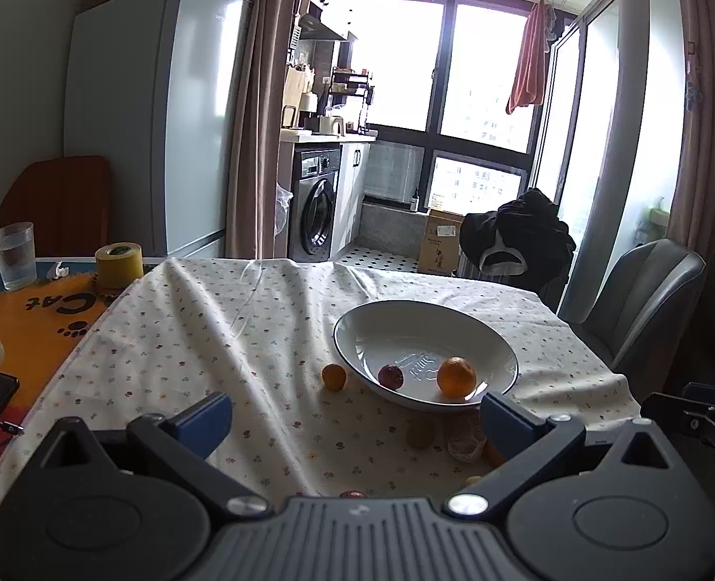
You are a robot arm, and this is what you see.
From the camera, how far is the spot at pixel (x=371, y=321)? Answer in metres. The camera is 0.47 meters from the spot at pixel (x=371, y=321).
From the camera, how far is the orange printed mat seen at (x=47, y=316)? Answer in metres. The camera is 0.40 meters from the orange printed mat seen at (x=47, y=316).
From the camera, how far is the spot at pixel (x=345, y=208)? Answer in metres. The camera is 2.61 meters from the spot at pixel (x=345, y=208).
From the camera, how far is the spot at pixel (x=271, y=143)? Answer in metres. The camera is 1.34 meters from the spot at pixel (x=271, y=143).
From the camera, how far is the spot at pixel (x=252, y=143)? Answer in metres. The camera is 1.24 meters from the spot at pixel (x=252, y=143).
